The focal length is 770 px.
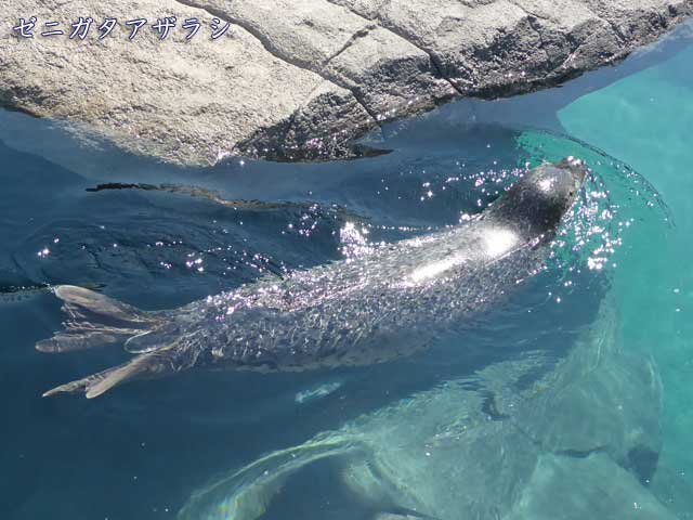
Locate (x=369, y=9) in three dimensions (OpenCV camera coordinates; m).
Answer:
(0.20, -2.11, 6.49)

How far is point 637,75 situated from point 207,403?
537 centimetres

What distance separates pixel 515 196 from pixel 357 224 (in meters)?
1.18

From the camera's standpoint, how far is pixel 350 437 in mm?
4422

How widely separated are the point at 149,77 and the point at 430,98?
7.24 feet

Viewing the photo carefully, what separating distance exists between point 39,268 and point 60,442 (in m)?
1.22

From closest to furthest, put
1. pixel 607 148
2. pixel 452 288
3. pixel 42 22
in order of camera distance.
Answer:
pixel 452 288 < pixel 42 22 < pixel 607 148

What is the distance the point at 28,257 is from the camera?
4.80 metres

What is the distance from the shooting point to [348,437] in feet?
14.5

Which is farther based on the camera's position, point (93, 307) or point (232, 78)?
point (232, 78)

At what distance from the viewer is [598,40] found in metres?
6.99

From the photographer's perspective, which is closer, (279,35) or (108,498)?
(108,498)

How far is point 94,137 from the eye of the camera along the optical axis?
17.8 ft

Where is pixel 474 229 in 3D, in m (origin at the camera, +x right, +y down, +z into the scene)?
(0.90, -0.22, 5.39)

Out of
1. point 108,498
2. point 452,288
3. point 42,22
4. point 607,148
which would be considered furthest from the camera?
point 607,148

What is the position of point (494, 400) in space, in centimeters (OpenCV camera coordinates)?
(91, 86, 474)

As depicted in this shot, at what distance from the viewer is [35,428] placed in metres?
4.04

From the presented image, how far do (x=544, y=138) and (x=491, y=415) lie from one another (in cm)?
291

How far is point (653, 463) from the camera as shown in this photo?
15.7ft

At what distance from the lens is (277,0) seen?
6398 mm

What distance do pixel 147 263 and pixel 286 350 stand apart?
1.13m

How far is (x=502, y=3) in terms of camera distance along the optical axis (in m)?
6.74

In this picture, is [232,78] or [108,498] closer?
[108,498]
